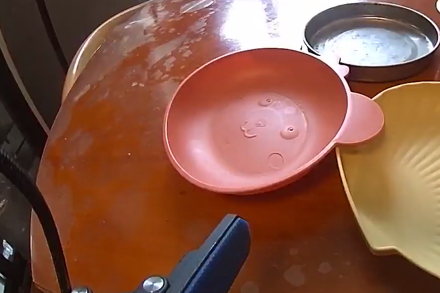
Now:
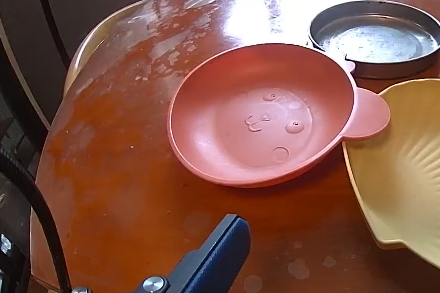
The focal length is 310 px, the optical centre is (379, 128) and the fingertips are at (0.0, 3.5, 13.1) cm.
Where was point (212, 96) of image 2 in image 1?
[208, 102]
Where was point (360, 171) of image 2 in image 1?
[354, 177]
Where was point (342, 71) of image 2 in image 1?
[336, 76]
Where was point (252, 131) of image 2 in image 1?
[248, 137]
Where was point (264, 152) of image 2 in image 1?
[260, 159]
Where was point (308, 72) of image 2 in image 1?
[303, 77]
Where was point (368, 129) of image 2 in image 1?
[361, 134]
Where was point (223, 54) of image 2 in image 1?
[219, 59]
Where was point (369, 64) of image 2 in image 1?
[364, 68]
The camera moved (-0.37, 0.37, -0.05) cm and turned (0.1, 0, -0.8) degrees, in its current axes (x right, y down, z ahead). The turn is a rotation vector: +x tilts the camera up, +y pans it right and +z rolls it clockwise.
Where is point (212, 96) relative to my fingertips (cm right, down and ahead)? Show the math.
Match in image 1: (208, 102)
Lens distortion: too large to triangulate
Estimated depth ≈ 22.3 cm
Right of the camera ≈ -13.4 cm
Down from the camera ≈ -2.6 cm
Offset = (right, down, depth) - fingertips = (-13.4, -2.6, 22.3) - (0.0, 3.5, 13.1) = (-13.4, -6.1, 9.2) cm
If I closed now, would that point be between the fingertips? no
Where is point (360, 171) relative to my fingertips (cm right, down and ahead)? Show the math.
Match in image 1: (354, 177)
Lens distortion: small
Without the rotation = (354, 177) rotated by (-0.1, 0, 0.8) degrees = (353, 177)
Parallax in x = 353 - 360 = -7 px, too small to triangulate
Estimated depth ≈ 17.5 cm
Right of the camera = (x - centre x) * depth / focal length = (360 - 379) * 17.5 / 310 = -1.1 cm
Down from the camera = (y - centre y) * depth / focal length = (171 - 128) * 17.5 / 310 = 2.4 cm
Offset = (right, down, depth) - fingertips = (-1.1, 2.4, 17.5) - (0.0, 3.5, 13.1) = (-1.1, -1.1, 4.4) cm
If I closed now, would that point be between the fingertips? no
